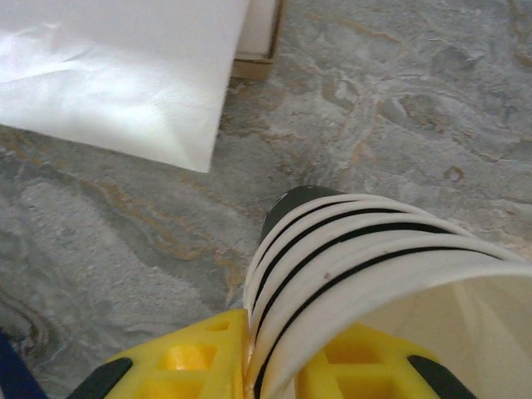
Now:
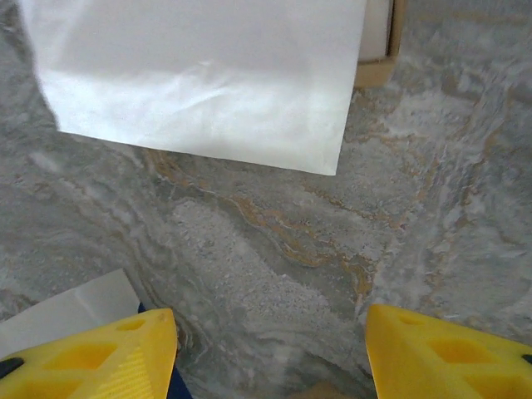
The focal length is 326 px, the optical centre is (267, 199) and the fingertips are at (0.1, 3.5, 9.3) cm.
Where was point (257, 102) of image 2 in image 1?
[118, 85]
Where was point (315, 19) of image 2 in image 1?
out of view
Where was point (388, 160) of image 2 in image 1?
[267, 157]
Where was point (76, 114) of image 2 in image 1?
out of view
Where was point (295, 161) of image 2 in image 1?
[165, 154]
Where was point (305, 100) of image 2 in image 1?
[175, 92]
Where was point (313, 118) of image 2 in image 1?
[184, 112]
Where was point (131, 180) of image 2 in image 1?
out of view
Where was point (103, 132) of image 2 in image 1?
out of view
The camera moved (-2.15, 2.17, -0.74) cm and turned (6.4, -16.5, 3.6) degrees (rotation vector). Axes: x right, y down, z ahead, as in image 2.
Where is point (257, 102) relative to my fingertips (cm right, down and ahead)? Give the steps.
Same point in image 1: (118, 85)
Lens distortion: small
Corrected for the turn = (118, 85) rotated by (-6.4, 16.5, -3.6) degrees = (219, 138)
Disparity in x = 219 - 257 = -38 px
Pixels from centre = 219 - 267 = -48 px
Depth = (focal length * move right - pixels from centre * move ahead) / disparity = (326 * (-2.15) - (-48) * (-0.74)) / (-38) = (-700.9 - 35.52) / (-38) = -736.42 / (-38) = 19.4 cm
Right of the camera = (x - centre x) * depth / focal length = (257 - 267) * 19.4 / 326 = -0.6 cm
Down from the camera = (y - centre y) * depth / focal length = (102 - 199) * 19.4 / 326 = -5.8 cm
From the fingertips = (right, down, depth) - fingertips = (-0.6, -5.8, 19.4) - (0.1, 3.5, 9.3) = (-0.7, -9.3, 10.1) cm
Between the fingers? no
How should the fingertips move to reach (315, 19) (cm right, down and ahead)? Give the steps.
Same point in image 1: out of view, so can't triangulate
Depth by eye: about 19.0 cm
Right of the camera = (x - centre x) * depth / focal length = (315 - 267) * 19.0 / 326 = 2.8 cm
Down from the camera = (y - centre y) * depth / focal length = (19 - 199) * 19.0 / 326 = -10.5 cm
From the fingertips = (right, down, depth) - fingertips = (2.8, -10.5, 19.0) - (0.1, 3.5, 9.3) = (2.7, -14.0, 9.7) cm
Between the fingers? no
